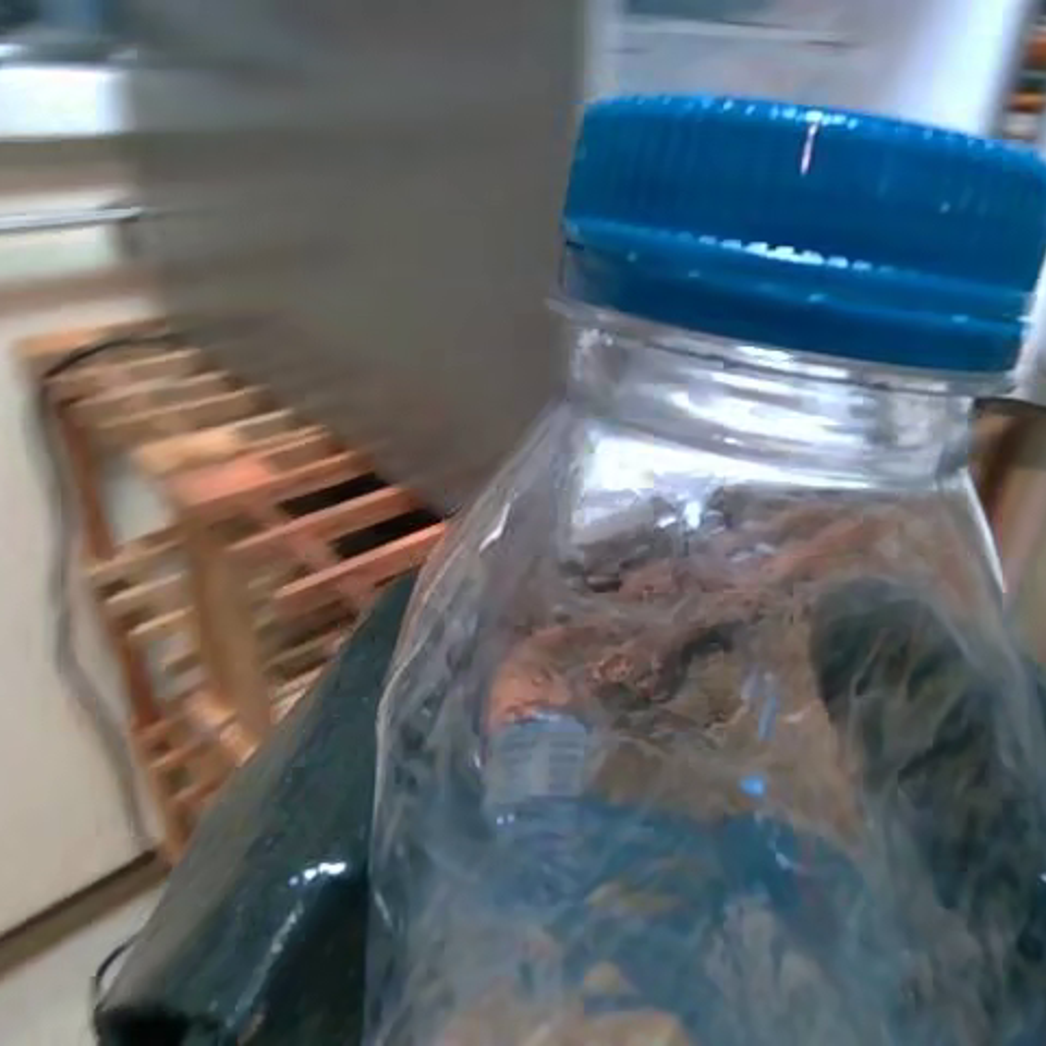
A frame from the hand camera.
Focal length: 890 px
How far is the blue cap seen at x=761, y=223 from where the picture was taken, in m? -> The blue cap seen at x=761, y=223 is at a depth of 0.059 metres.
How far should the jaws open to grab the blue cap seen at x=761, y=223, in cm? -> In reality, the blue cap seen at x=761, y=223 is 1.5 centimetres wide.
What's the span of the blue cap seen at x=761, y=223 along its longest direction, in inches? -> At its longest, the blue cap seen at x=761, y=223 measures roughly 1.4 inches.
